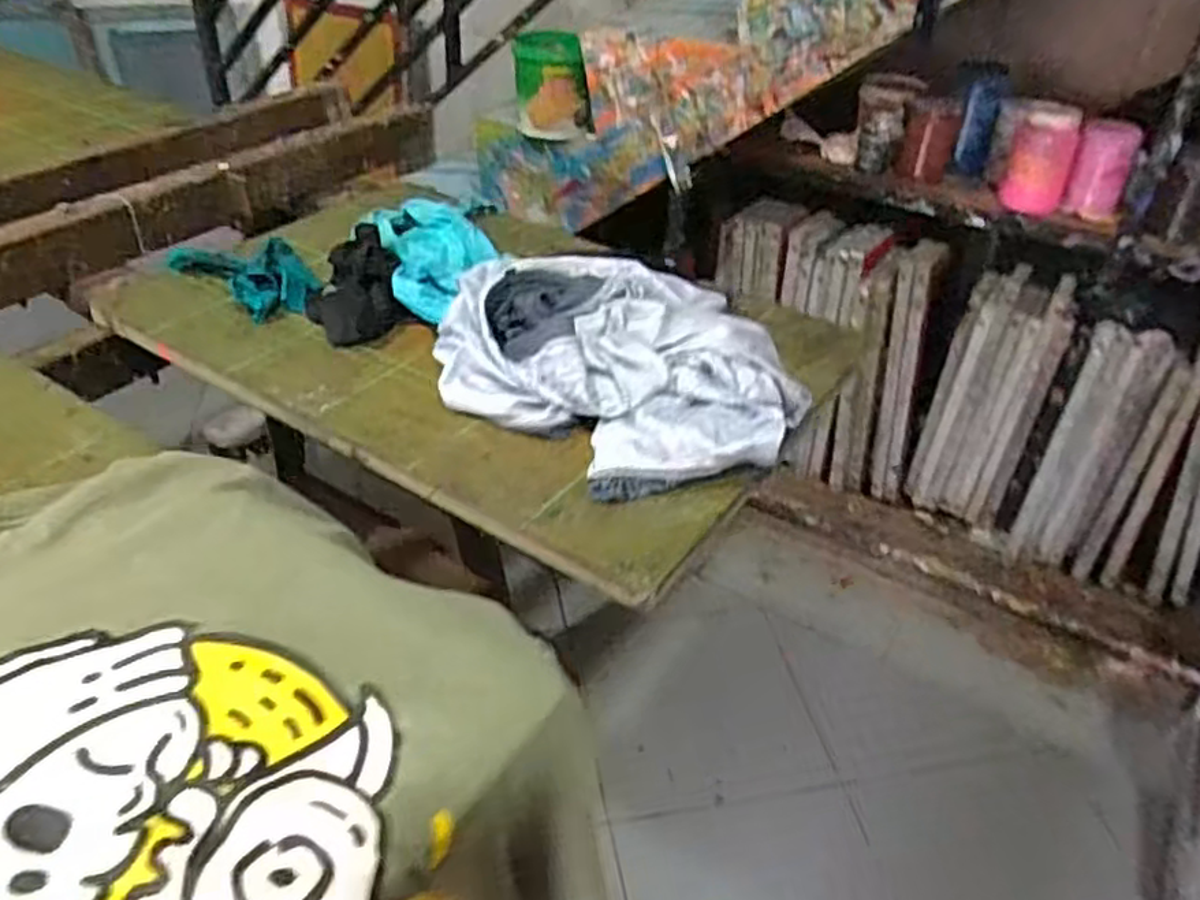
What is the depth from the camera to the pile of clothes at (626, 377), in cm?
69.6
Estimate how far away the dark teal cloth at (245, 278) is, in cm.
83.7
